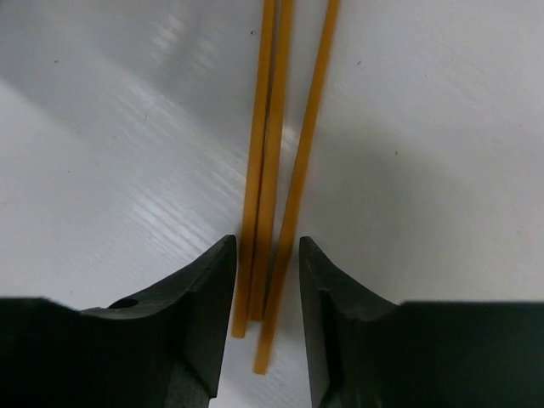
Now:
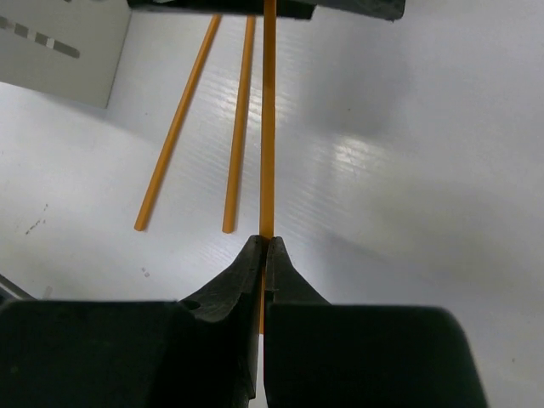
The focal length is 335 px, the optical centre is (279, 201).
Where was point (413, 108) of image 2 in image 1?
[488, 179]
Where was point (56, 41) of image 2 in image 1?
out of view
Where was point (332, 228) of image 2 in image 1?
hidden
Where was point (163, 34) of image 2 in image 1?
out of view
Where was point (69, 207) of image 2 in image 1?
out of view
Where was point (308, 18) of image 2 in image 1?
moved
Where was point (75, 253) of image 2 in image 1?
out of view
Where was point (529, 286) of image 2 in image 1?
out of view
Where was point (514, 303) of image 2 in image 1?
out of view
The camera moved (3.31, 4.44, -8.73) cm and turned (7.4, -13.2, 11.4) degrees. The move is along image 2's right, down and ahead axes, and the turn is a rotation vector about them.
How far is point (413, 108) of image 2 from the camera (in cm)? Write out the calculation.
In image 1: (488, 179)
Lens distortion: small
Without the rotation = (488, 179) rotated by (-7.4, 13.2, -11.4) degrees = (606, 165)
Parallax in x = 606 - 413 = 193 px
Pixels from centre = 606 - 279 = 327 px
Depth = (focal length · move right - pixels from centre · move ahead) / parallax = (335 · 3.31 - 327 · (-8.73)) / 193 = (1108.85 - (-2854.71)) / 193 = 3963.56 / 193 = 20.5 cm
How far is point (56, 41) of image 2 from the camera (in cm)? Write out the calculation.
In image 1: out of view, so can't triangulate
Estimated depth ≈ 23.8 cm
